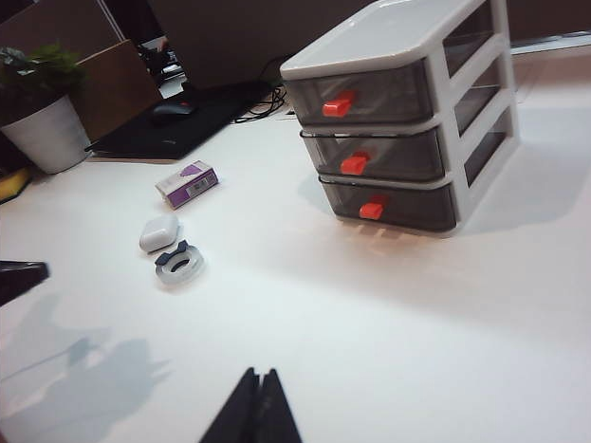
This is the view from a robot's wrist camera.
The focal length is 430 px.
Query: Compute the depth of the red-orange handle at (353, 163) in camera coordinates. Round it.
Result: 14 inches
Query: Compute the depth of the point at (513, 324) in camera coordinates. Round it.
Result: 11 inches
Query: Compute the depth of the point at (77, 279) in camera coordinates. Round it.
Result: 21 inches
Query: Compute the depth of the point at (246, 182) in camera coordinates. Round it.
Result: 23 inches
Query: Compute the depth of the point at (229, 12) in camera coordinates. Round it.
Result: 33 inches
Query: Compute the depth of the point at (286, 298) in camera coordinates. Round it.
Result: 15 inches
